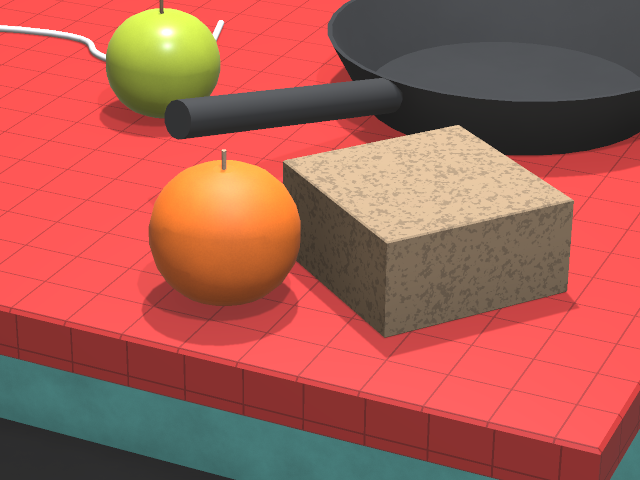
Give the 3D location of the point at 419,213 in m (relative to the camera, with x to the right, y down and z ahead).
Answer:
(0.050, -0.013, 0.975)

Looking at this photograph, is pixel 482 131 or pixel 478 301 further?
pixel 482 131

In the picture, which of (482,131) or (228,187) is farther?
(482,131)

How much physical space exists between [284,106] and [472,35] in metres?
0.285

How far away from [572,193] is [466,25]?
251mm

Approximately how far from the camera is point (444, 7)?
134.1 centimetres

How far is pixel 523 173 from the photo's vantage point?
1.021 meters

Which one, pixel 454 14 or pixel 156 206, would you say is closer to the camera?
pixel 156 206

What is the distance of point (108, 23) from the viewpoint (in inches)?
54.45

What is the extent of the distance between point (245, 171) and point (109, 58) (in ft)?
0.841

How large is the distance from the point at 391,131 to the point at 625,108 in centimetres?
14.7

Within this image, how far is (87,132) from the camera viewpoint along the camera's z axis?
47.38 inches

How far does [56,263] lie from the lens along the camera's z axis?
40.97 inches

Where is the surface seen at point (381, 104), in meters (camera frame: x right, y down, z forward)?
(0.037, -0.081, 1.156)

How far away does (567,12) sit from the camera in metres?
1.338

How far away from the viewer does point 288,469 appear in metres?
2.138

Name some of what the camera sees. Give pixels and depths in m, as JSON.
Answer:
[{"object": "box", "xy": [429, 228], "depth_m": 0.960}]

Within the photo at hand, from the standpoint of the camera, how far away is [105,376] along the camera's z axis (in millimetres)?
984
